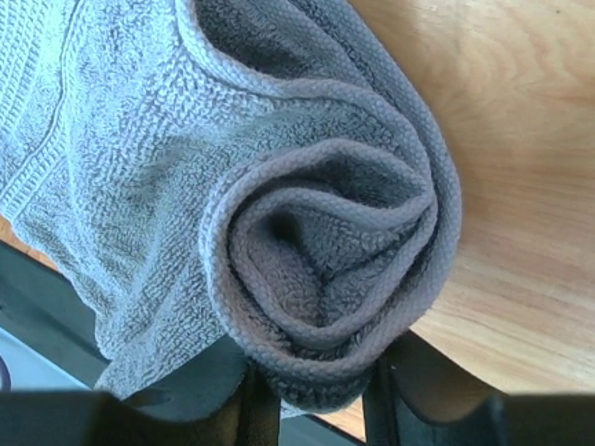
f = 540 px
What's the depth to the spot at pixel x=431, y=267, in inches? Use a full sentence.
Along the camera's viewing axis, the spot at pixel x=431, y=267 is 4.7 in out.
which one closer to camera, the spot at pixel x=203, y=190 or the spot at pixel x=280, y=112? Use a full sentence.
Looking at the spot at pixel x=203, y=190 and the spot at pixel x=280, y=112, the camera sits closer to the spot at pixel x=280, y=112.
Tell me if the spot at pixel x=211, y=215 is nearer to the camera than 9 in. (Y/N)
Y.
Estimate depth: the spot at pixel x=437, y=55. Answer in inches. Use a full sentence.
From where the picture was taken, the spot at pixel x=437, y=55 is about 4.6 in away.
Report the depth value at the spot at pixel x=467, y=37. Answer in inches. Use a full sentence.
Measured from the camera, the spot at pixel x=467, y=37 is 4.3 in away.
